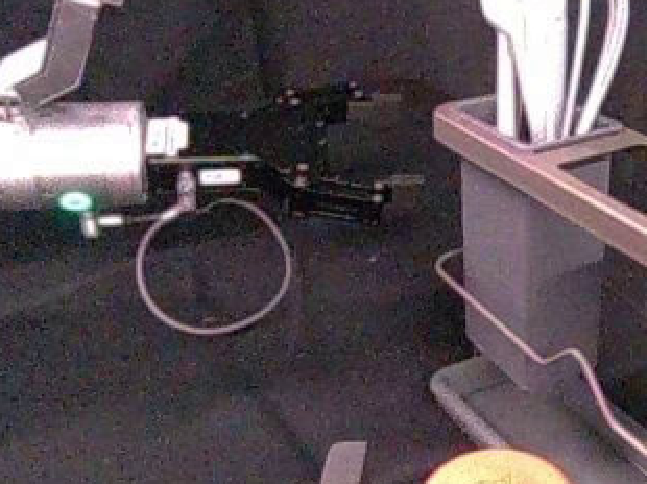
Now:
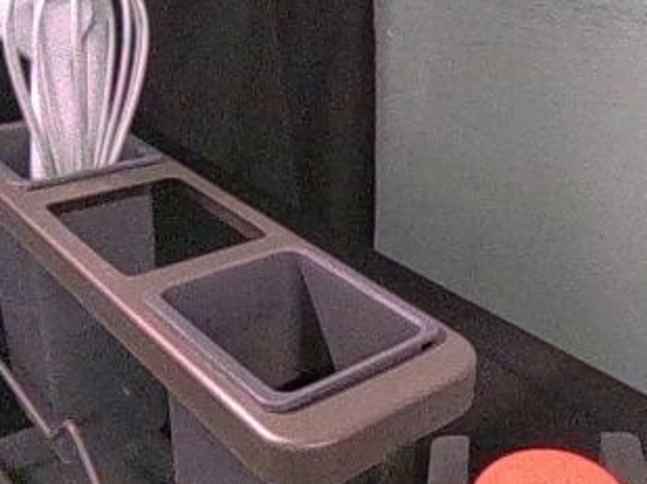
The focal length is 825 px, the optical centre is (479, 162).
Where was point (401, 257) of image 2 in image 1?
out of view
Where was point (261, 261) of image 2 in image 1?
out of view
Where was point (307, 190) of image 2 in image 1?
hidden
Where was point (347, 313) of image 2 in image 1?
out of view
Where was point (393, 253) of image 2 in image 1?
out of view
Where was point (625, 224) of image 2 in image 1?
out of view
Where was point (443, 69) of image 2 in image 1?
out of view
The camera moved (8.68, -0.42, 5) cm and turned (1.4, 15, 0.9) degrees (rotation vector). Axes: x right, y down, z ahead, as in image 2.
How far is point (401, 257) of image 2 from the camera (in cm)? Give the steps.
In image 1: out of view, so can't triangulate
Depth by eye ≈ 105.0 cm
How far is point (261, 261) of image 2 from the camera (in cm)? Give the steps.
In image 1: out of view, so can't triangulate
Depth by eye ≈ 23.7 cm
